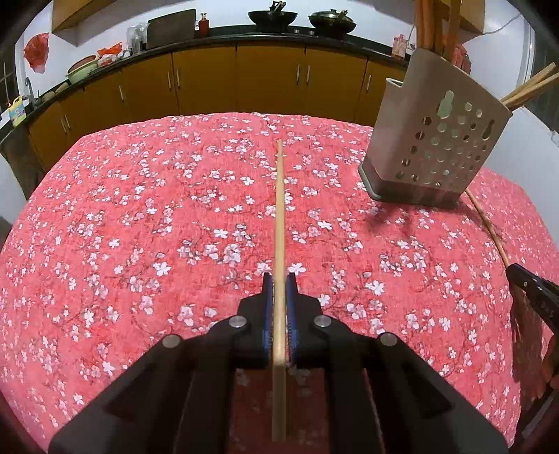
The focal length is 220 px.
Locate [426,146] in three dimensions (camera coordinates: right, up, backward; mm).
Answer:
(123, 67, -138)

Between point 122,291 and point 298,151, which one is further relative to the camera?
point 298,151

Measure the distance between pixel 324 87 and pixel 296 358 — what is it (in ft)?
4.44

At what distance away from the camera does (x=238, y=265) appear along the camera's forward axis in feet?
0.45

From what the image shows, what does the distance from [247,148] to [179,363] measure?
215 mm

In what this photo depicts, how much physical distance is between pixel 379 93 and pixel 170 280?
147.5cm

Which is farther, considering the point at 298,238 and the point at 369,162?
the point at 369,162

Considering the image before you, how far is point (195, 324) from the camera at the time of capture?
10.9cm

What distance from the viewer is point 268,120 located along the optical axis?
274 mm

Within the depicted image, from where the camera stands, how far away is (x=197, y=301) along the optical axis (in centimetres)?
11.8

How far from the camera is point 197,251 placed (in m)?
0.14

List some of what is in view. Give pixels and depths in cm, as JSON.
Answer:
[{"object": "beige perforated utensil holder", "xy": [436, 150], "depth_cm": 13.9}, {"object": "long wooden chopstick", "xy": [279, 217], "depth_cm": 15.5}, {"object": "red flowered tablecloth", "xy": [140, 227], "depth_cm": 14.9}]

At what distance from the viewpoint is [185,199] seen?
0.562 feet

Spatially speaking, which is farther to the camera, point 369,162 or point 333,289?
point 369,162

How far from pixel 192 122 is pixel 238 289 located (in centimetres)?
26.0

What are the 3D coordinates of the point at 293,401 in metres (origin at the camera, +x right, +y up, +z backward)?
(0.008, -0.092, -0.086)

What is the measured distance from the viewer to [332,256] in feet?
0.48

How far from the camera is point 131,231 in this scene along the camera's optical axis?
14.5cm
